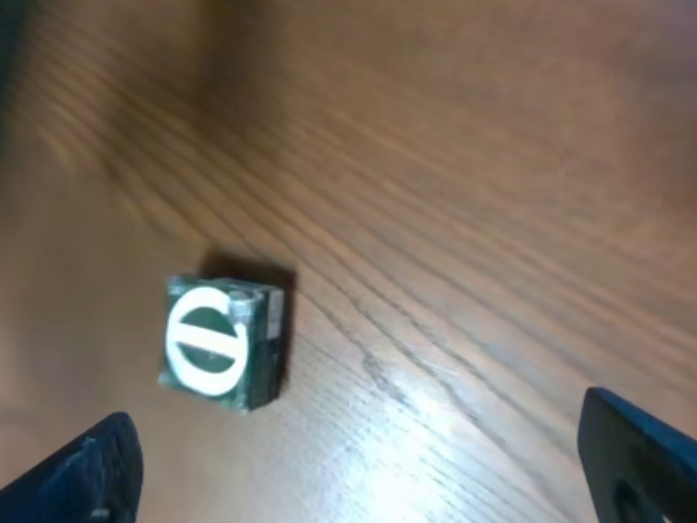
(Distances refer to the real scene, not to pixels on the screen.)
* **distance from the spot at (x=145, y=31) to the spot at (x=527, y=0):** 23.3 centimeters
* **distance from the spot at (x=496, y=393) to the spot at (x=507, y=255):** 6.0 centimeters
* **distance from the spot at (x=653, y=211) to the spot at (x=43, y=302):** 39.1 centimeters
